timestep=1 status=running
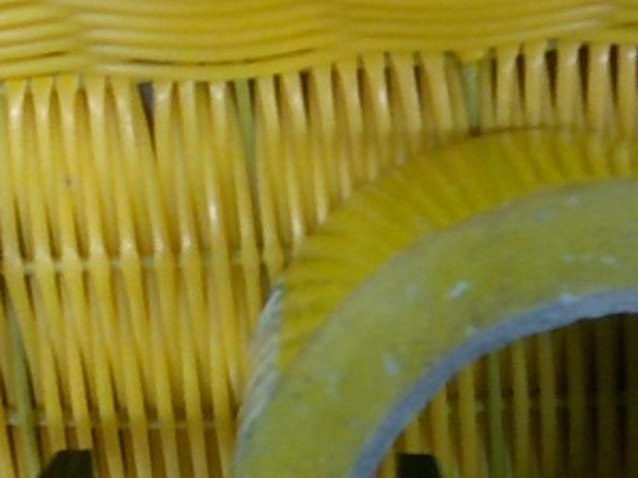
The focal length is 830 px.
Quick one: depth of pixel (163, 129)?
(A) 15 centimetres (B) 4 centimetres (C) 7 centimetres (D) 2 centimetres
A
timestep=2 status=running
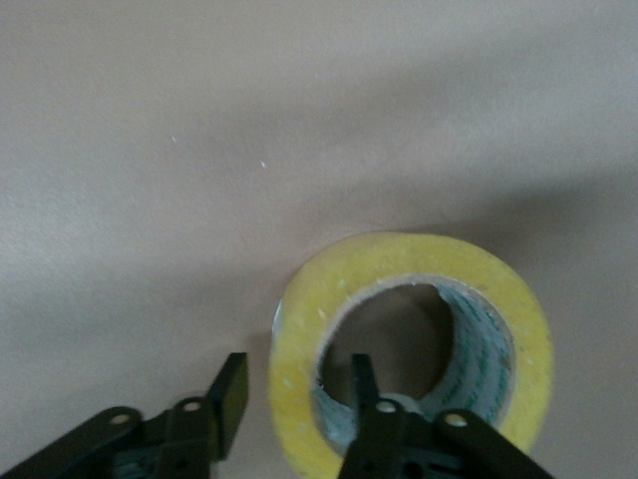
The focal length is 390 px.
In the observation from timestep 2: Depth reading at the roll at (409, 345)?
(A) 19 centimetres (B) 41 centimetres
A
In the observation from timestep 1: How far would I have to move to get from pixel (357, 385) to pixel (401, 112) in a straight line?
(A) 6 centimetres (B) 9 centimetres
A
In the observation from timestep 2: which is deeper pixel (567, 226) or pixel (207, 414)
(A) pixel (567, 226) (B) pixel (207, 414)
A
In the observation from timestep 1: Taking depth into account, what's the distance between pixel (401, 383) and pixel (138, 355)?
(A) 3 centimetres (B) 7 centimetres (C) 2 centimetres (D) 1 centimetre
B
